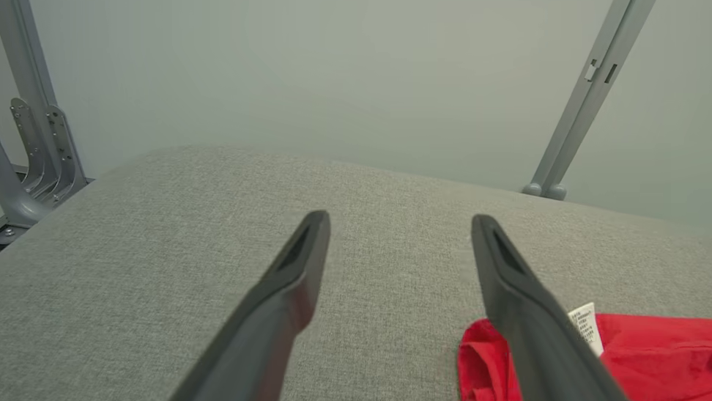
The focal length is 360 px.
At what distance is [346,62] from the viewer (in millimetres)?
584

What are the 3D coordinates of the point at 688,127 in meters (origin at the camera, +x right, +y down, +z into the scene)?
(0.596, -0.132, 0.585)

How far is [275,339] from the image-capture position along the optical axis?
7.4cm

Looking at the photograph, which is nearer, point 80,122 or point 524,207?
point 524,207

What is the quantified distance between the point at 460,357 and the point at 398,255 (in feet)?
0.323

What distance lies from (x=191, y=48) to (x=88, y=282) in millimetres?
462

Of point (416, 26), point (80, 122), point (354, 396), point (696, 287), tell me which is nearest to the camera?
point (354, 396)

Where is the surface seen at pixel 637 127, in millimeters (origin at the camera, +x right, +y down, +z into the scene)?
(502, -132, 597)

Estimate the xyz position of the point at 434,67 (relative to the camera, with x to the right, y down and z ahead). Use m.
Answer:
(0.125, -0.214, 0.578)

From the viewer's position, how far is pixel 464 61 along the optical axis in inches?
22.41

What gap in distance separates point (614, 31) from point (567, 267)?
444 millimetres

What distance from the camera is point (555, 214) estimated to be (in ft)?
1.254

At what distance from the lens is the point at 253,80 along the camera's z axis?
612mm

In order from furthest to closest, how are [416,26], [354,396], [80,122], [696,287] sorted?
[80,122] → [416,26] → [696,287] → [354,396]

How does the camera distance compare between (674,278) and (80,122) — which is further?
(80,122)

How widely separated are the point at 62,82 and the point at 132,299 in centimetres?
61.0

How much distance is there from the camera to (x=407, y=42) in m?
0.560

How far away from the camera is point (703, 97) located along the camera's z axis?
55.5 cm

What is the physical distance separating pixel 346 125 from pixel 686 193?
0.688 metres

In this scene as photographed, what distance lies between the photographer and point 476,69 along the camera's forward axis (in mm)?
574

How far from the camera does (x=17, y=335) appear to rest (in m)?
0.209

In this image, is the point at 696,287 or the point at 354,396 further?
the point at 696,287

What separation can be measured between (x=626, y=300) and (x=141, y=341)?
0.354 meters
